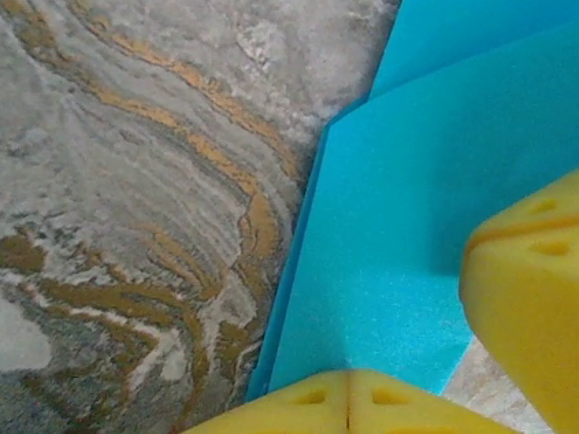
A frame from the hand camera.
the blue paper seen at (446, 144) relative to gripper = right: 17 mm, up: 41 mm and forward: 18 mm
